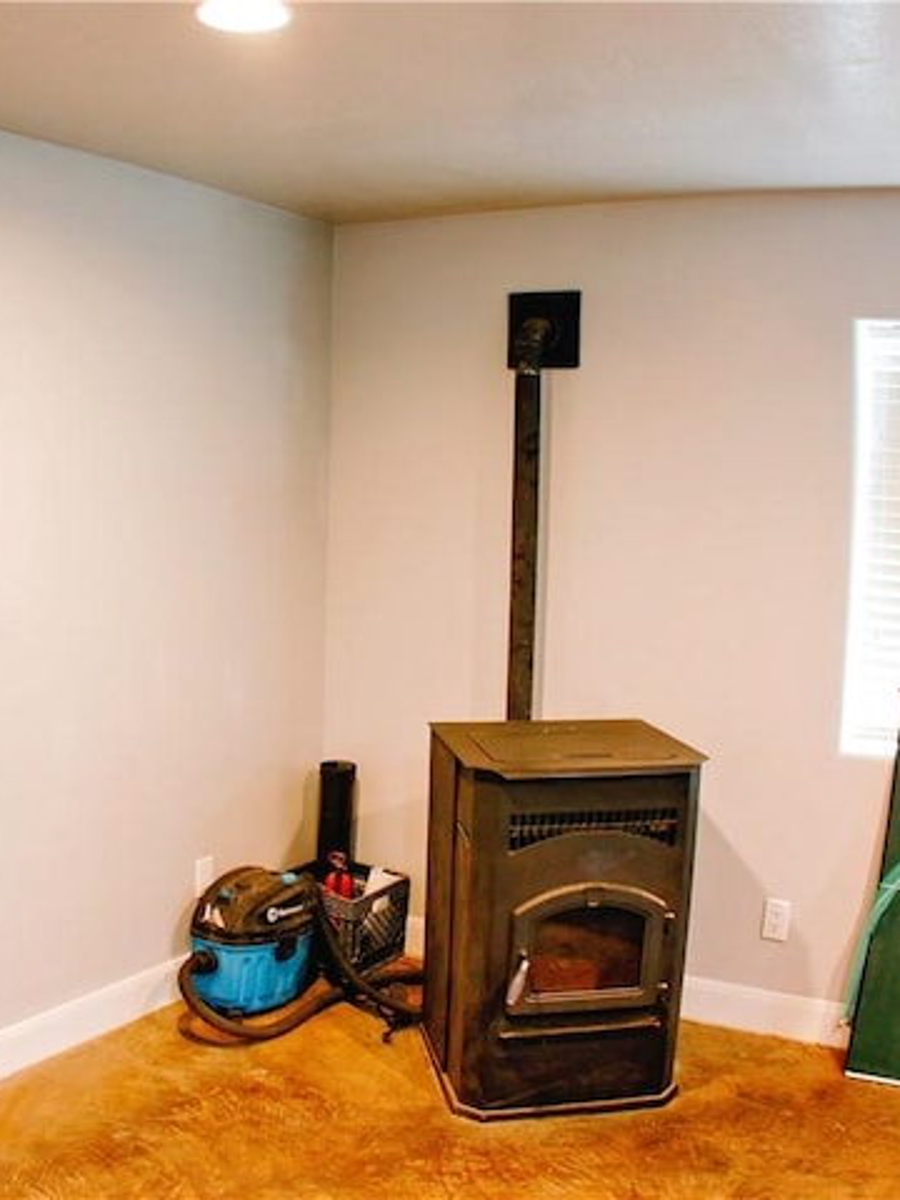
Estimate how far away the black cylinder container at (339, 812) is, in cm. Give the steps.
Endpoints: (330, 759), (325, 864)
Physical span ≈ 32.1 cm
Apparent span = sqrt((330 - 325)^2 + (864 - 759)^2) = 105 px
Focal length ≈ 1170 px
Distance from the camera = focal length * physical span / apparent span = 1170 * 32.1 / 105 = 357.7 cm
